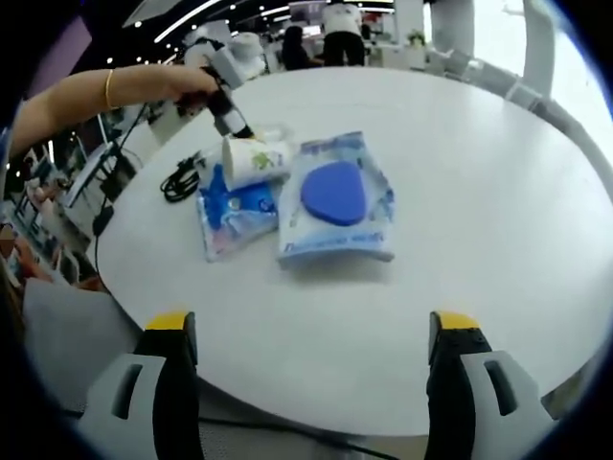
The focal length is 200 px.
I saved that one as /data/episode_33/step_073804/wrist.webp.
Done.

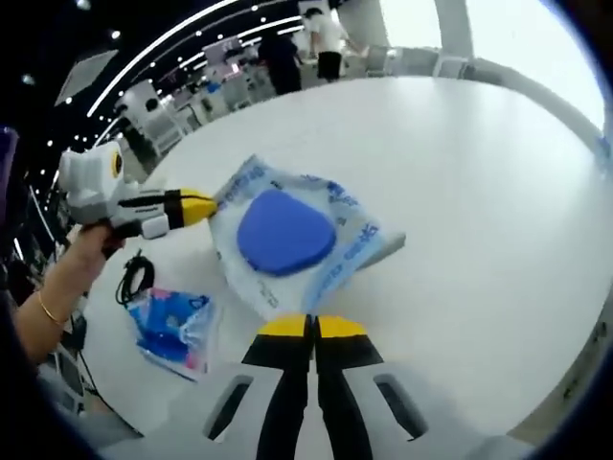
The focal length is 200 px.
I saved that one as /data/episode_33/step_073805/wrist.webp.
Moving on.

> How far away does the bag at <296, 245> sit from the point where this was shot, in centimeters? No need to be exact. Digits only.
16
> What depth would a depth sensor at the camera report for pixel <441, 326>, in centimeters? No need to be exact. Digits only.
14
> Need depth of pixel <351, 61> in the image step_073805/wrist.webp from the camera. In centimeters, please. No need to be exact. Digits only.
219
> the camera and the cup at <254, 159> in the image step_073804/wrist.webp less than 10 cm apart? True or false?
false
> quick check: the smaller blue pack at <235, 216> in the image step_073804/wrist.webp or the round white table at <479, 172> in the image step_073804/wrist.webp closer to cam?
smaller blue pack
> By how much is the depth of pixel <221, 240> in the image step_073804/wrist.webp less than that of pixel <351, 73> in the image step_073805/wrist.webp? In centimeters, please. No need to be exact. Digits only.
209
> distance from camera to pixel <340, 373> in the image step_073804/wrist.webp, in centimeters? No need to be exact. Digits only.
13
